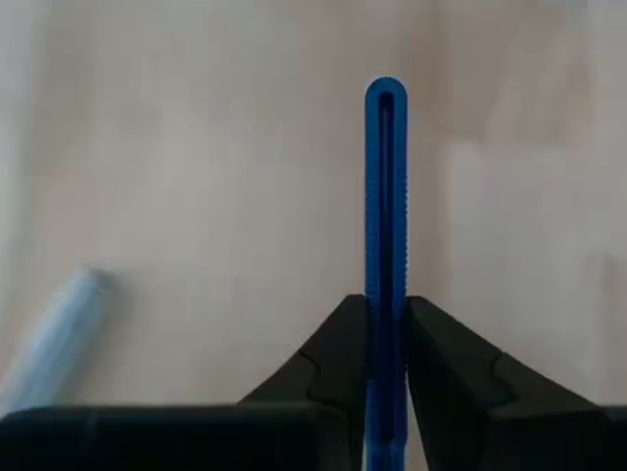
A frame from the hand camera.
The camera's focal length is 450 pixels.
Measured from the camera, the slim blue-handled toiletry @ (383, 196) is 10.2 cm away.
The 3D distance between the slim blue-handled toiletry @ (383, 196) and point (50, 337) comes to 10.1 cm.
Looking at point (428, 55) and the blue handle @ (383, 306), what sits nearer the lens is the blue handle @ (383, 306).
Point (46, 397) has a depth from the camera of 13.3 cm.
